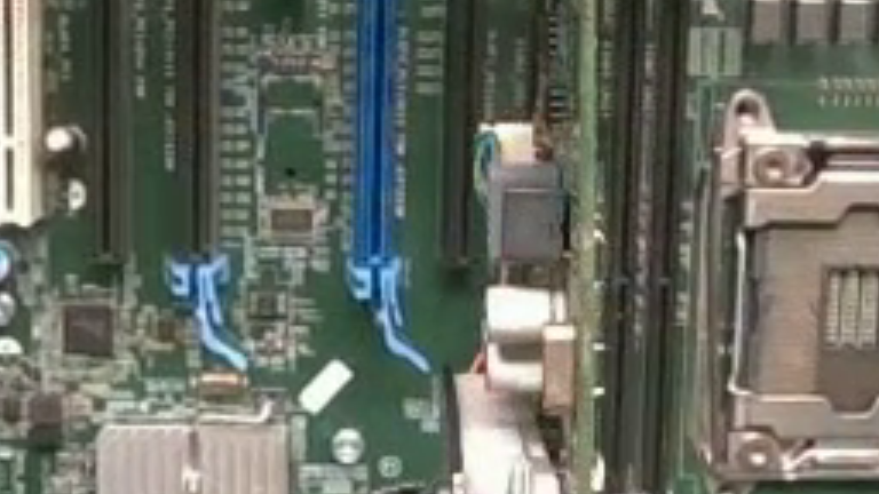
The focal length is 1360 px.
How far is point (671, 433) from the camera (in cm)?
32.6
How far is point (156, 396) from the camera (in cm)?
31.9
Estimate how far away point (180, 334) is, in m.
0.318
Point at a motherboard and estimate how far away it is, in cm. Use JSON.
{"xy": [276, 166], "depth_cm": 31.5}
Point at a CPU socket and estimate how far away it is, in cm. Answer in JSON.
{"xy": [846, 245], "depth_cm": 32.2}
